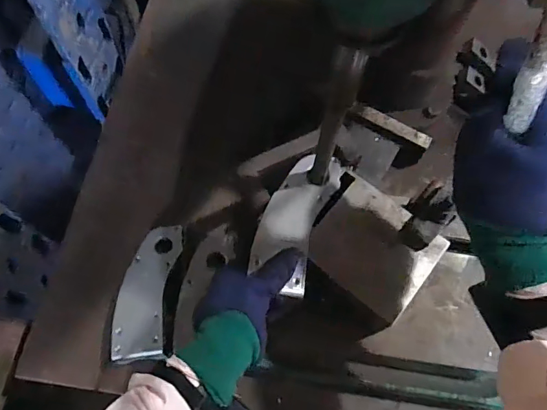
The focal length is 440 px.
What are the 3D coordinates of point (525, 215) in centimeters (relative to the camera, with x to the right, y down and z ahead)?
(17.2, 0.7, 29.7)

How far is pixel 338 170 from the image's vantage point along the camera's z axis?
513 millimetres

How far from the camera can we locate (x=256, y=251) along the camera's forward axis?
470mm

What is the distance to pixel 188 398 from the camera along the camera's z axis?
37.3 centimetres

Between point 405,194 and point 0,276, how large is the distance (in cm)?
68.1

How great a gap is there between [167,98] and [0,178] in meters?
0.425

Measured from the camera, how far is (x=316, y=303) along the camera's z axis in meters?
0.554

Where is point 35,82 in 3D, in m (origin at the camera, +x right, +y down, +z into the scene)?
(-0.488, -0.252, 0.905)

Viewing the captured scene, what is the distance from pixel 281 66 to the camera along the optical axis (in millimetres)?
626

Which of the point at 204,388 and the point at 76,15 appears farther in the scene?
the point at 76,15

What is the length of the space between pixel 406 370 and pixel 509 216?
296 mm

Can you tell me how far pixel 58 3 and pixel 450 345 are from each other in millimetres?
780

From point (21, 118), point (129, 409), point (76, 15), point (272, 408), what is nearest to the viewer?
point (129, 409)

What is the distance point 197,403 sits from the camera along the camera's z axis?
372mm

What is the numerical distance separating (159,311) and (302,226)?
22.1 cm

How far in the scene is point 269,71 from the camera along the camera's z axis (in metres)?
0.628

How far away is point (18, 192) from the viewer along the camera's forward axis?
3.071 ft

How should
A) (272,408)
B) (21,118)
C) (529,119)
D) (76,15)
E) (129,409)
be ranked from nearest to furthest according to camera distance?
(529,119), (129,409), (272,408), (76,15), (21,118)

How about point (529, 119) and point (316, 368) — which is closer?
point (529, 119)

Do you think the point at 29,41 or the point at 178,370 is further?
the point at 29,41

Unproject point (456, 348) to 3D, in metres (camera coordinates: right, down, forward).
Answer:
(0.217, 0.170, 0.517)

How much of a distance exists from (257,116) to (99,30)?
436mm

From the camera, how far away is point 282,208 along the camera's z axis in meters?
0.489
